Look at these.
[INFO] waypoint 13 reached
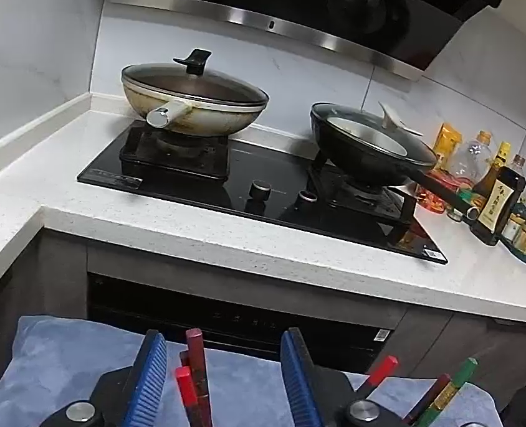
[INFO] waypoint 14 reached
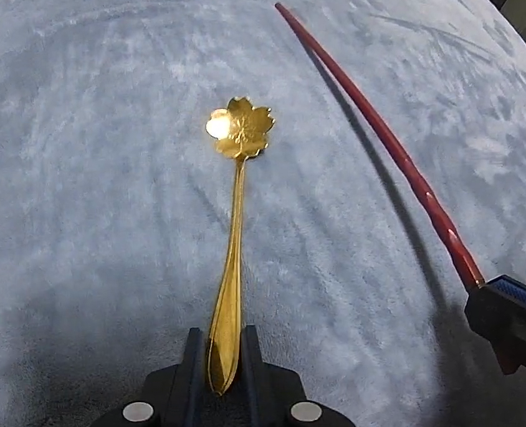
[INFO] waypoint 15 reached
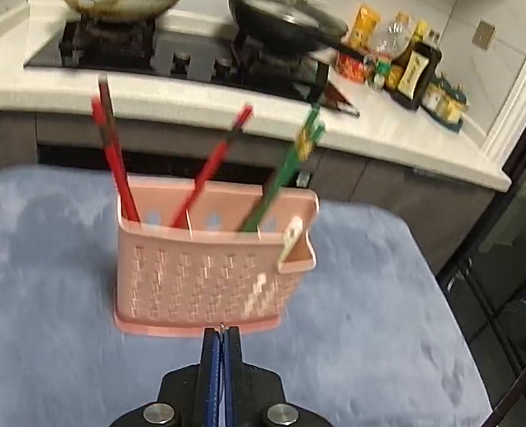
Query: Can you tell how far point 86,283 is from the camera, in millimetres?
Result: 383 mm
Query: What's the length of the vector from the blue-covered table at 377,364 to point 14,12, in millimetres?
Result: 1175 mm
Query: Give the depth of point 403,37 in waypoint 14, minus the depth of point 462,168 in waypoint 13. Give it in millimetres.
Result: -877 mm
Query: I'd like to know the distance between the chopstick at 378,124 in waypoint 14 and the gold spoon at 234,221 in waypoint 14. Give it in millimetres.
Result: 89 mm
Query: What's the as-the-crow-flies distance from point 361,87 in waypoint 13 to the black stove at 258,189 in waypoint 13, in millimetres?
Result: 565 mm
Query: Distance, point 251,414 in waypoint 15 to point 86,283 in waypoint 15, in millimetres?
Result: 357 mm
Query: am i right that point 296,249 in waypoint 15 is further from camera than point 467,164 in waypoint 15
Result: nope
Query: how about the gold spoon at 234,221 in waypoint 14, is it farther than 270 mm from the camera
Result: nope
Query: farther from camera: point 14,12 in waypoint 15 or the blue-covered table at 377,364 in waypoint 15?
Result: point 14,12 in waypoint 15
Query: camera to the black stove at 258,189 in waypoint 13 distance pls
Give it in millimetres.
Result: 708 mm
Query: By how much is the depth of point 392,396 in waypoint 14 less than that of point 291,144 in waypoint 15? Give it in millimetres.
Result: 652 mm
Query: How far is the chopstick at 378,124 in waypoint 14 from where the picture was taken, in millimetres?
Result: 180 mm
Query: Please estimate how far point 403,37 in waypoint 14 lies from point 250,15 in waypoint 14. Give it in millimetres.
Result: 111 mm
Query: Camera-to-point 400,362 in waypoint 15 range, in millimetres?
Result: 432 mm
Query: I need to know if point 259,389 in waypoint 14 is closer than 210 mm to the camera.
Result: yep
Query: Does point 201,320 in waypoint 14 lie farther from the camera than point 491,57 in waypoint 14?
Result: nope
